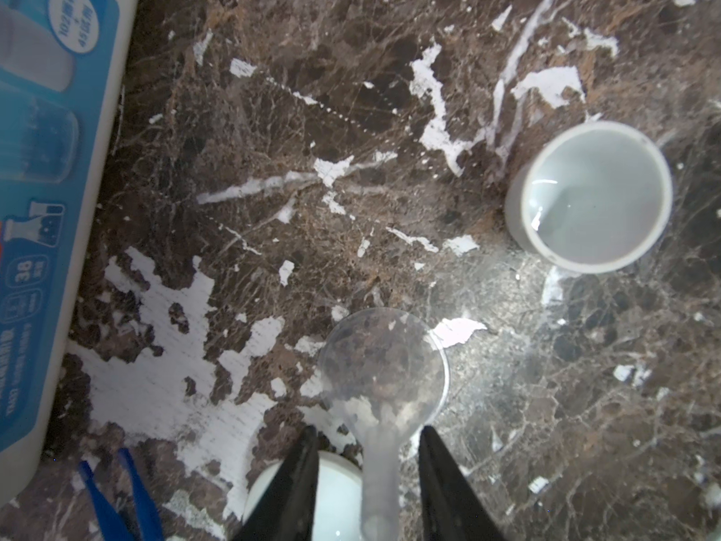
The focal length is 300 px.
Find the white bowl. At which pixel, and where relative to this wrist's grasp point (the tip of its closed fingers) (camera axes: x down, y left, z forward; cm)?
(338,491), offset (4.1, 1.1, 4.1)

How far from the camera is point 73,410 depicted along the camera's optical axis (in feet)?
0.532

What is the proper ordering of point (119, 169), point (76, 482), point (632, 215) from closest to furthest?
point (632, 215), point (119, 169), point (76, 482)

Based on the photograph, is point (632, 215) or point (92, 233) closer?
point (632, 215)

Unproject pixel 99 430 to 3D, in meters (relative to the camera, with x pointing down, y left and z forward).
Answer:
(0.079, 0.137, 0.162)

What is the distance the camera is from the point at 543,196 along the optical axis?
127mm

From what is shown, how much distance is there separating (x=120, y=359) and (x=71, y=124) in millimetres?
103

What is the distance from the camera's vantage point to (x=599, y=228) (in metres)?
0.112

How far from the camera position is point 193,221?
0.473 feet

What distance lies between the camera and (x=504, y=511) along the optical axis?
14.9 cm

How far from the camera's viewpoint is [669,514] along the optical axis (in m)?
0.142

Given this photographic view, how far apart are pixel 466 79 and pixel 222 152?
11.1 centimetres

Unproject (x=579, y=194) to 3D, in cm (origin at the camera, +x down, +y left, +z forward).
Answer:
(-2.9, -8.9, 12.2)

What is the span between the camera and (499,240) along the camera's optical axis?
0.134m

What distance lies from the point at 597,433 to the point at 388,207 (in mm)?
140

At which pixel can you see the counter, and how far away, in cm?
(554,422), 14.1 cm

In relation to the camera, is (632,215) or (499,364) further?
(499,364)

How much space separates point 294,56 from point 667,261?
18.2cm

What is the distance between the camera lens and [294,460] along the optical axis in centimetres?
7.8
